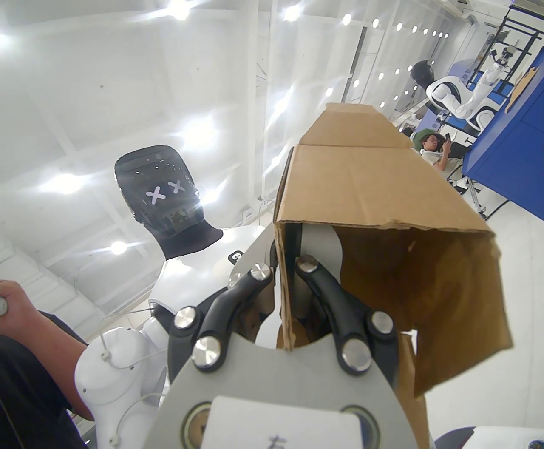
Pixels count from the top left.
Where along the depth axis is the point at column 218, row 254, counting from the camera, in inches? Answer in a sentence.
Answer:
The depth of the point at column 218, row 254 is 16.0 inches.
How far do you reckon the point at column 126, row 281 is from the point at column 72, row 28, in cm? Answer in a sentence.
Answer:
distance from the point at column 126, row 281 to the point at column 72, row 28 is roughly 422.9 centimetres
